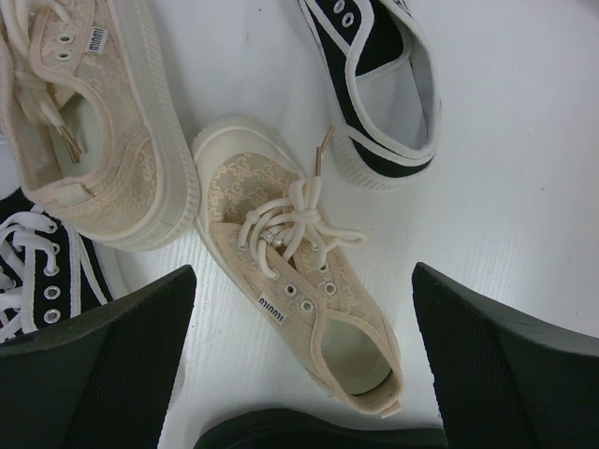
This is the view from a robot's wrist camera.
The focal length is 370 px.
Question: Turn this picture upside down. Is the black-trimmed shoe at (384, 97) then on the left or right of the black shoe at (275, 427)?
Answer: left

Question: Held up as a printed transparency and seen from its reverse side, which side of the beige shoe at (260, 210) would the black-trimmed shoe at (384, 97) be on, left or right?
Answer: left

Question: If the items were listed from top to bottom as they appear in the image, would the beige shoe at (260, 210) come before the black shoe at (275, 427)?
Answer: yes

